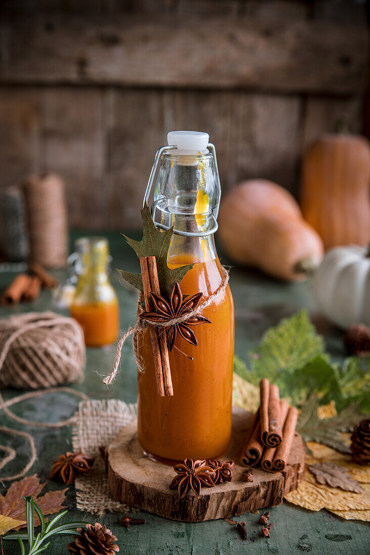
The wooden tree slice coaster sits 0.495 m from the camera.
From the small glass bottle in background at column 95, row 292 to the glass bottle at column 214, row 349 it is 0.253 m.
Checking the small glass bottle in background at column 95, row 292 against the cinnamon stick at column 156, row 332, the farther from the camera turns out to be the small glass bottle in background.
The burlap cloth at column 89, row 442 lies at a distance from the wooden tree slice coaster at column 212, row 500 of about 0.113 m.
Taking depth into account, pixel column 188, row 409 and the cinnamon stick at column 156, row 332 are 0.054 m apart.
